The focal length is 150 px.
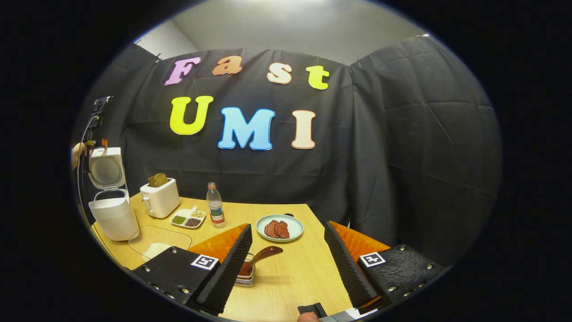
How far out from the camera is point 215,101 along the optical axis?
815 millimetres

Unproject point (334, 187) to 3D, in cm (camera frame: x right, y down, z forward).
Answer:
(32.6, 20.2, 92.9)

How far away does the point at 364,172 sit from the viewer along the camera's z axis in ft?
2.59

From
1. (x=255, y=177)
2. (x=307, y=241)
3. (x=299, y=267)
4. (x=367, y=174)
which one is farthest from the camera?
(x=255, y=177)

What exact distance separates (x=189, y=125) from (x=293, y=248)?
98.6 centimetres

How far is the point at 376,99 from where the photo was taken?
72.2 cm

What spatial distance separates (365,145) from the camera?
80.5 centimetres

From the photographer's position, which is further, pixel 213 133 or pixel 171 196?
pixel 213 133

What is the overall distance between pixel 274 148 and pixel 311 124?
0.30 m

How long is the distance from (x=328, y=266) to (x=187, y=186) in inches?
38.69

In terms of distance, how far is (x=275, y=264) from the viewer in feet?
1.12

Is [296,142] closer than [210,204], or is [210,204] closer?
[210,204]

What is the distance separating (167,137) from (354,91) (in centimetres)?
142.8

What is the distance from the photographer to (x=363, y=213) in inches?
29.24

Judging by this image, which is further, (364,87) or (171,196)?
(364,87)

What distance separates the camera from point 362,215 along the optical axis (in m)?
0.75

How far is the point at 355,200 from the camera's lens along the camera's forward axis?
0.79 m

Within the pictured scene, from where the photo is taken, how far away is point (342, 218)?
87.9 cm

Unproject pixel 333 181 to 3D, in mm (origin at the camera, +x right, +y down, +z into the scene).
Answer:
(324, 154, 941)

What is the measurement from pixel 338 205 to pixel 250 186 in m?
0.61

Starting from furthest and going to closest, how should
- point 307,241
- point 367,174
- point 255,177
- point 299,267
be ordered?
point 255,177 > point 367,174 > point 307,241 > point 299,267

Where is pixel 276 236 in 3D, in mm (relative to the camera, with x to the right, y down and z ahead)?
(-36, 330, 488)

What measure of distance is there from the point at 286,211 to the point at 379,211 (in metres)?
0.55
